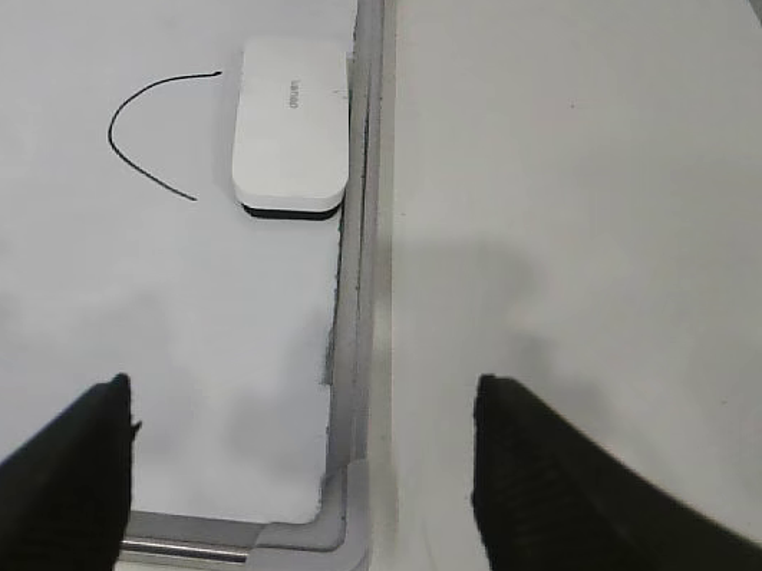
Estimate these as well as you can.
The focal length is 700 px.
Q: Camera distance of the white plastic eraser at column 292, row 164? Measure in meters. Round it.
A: 0.37
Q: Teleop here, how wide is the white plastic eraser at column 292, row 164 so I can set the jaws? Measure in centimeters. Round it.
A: 6
